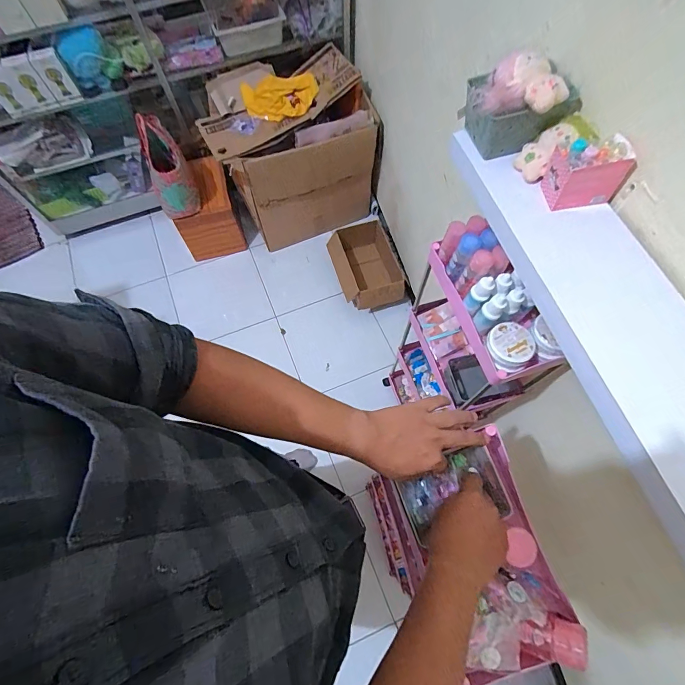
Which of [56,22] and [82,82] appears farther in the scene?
[82,82]

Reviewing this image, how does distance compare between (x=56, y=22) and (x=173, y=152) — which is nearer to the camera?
(x=56, y=22)

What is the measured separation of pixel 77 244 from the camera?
5.851 ft

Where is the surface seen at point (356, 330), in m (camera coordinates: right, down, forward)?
(0.059, -0.050, 1.609)

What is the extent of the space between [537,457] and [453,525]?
25.42 inches

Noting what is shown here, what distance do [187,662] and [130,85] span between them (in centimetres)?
170.4

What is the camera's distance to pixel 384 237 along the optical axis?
5.584ft

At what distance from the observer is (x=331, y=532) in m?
0.40

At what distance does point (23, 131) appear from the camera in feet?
4.26

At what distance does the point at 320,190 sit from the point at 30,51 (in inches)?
37.86

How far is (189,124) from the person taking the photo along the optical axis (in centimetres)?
155.0

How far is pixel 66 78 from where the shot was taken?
1.21 meters

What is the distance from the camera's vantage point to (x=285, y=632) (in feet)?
0.95

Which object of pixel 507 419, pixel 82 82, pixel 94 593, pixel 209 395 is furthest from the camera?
pixel 82 82

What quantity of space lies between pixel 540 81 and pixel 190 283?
1.65m

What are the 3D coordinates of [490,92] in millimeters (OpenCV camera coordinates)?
(218, -369, 565)

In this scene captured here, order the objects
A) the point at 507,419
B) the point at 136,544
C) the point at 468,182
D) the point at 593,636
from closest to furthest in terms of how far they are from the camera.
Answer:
the point at 136,544 → the point at 593,636 → the point at 507,419 → the point at 468,182

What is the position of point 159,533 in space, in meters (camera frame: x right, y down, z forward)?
(-0.111, 0.116, 0.232)

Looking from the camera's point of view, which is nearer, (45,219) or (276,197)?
(276,197)

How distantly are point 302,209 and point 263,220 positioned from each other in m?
0.17

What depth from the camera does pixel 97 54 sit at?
3.981 ft

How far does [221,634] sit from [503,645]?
0.43 m

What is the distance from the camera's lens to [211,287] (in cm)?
187.1
